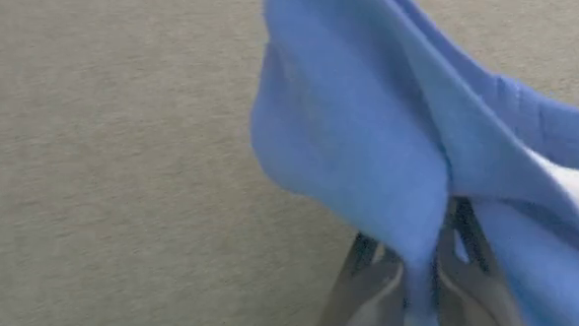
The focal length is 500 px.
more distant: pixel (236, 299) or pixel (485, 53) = pixel (485, 53)
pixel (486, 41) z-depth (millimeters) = 240
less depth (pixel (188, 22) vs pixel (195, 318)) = pixel (195, 318)
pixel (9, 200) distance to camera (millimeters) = 174
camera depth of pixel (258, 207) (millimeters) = 181
